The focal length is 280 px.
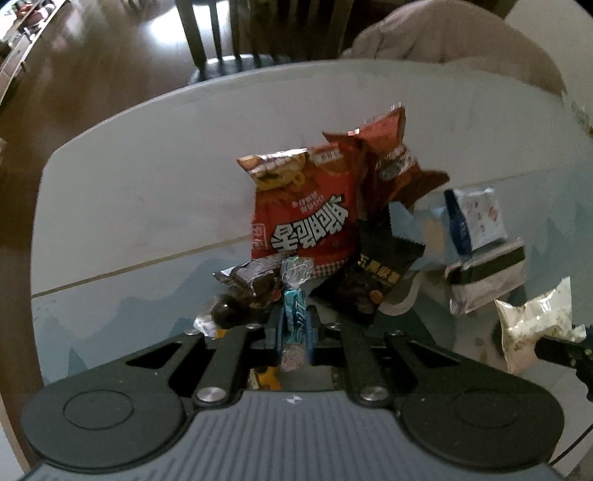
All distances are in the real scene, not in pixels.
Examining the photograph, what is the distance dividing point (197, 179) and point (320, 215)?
4.75 inches

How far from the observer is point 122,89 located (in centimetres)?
113.8

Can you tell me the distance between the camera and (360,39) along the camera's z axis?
20.64 inches

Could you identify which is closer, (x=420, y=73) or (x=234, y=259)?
(x=234, y=259)

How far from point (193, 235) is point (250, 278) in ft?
0.23

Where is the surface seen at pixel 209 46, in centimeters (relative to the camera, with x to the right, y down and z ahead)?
(-41.9, -100.7, 108.4)

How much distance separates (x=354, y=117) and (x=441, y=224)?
14.2 centimetres

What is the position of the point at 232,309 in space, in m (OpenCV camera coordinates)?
(-0.049, 0.050, 0.215)

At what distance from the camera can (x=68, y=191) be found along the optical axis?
236 millimetres

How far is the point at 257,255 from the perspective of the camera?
21.9cm

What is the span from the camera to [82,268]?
0.725 feet

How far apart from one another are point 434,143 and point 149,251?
0.31 metres

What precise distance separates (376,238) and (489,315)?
16.7 cm

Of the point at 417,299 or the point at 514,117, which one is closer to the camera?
the point at 417,299

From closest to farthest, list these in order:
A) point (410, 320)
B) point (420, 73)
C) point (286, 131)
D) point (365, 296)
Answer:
point (365, 296), point (410, 320), point (286, 131), point (420, 73)

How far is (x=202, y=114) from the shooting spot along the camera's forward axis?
258 mm

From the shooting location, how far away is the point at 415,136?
267 millimetres

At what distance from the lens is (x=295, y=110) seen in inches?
10.38

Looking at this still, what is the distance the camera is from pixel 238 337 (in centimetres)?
9.3

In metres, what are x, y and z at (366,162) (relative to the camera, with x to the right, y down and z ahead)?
(0.058, -0.067, 0.209)

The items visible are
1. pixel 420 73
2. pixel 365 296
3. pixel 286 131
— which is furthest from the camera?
pixel 420 73

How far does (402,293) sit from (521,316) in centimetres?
12.3

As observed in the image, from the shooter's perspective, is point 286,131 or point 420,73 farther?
point 420,73
